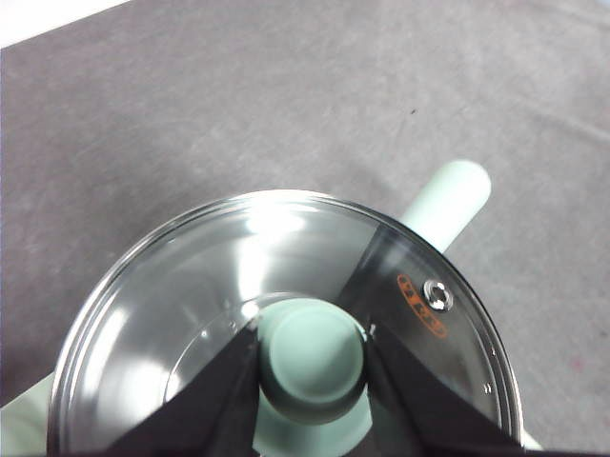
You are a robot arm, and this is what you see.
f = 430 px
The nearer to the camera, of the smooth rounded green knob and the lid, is the smooth rounded green knob.
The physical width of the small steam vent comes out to 1.4 cm.
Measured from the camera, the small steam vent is 17.4 cm away.
